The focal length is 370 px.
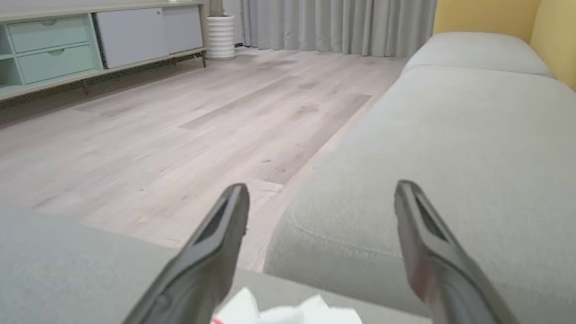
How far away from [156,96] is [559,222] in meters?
2.21

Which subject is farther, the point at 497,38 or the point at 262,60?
the point at 262,60

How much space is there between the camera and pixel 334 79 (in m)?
2.54

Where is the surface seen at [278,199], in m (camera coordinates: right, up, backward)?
(-0.030, -0.120, -1.158)

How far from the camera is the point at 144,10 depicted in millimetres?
2345

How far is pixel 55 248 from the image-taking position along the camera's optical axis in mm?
402

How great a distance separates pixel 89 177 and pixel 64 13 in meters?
1.08

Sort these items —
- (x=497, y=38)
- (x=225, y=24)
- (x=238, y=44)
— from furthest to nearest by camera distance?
(x=238, y=44) > (x=225, y=24) > (x=497, y=38)

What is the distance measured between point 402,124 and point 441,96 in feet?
0.72

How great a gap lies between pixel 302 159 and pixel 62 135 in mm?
1130

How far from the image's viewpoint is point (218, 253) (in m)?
0.09

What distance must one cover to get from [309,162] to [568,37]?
1083mm

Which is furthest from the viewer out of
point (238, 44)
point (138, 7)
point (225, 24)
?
point (238, 44)

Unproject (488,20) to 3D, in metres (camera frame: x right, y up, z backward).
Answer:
(1.228, 0.872, -2.151)

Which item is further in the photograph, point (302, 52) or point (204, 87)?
point (302, 52)

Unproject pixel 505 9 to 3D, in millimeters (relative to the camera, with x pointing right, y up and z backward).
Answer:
(1297, 912, -2072)

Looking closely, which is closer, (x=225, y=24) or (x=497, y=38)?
(x=497, y=38)

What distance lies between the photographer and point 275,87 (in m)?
2.42

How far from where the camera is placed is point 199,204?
1.15 meters

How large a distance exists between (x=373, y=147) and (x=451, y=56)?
1.02 m

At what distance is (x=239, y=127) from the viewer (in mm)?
1760

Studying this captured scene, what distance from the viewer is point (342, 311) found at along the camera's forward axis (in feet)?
0.99

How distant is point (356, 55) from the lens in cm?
337.2
